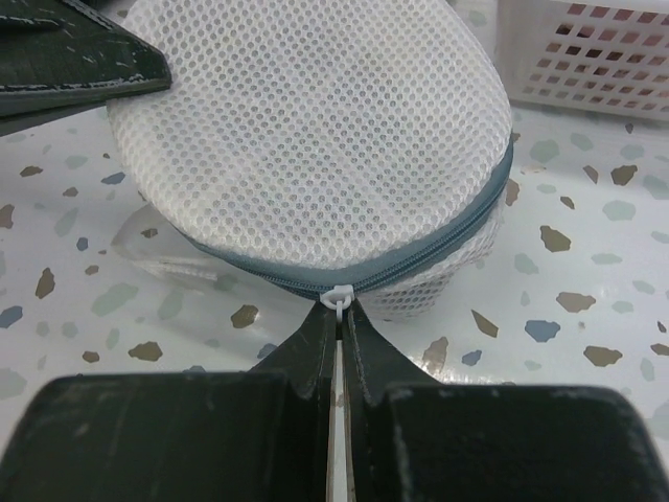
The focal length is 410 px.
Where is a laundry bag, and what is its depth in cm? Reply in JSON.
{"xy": [324, 146], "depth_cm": 15.5}
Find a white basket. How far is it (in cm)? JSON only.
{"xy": [598, 58], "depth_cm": 22.1}
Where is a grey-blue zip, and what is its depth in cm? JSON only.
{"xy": [402, 261], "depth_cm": 14.3}
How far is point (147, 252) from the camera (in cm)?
25.1
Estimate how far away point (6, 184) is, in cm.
27.7
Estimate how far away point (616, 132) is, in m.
0.271
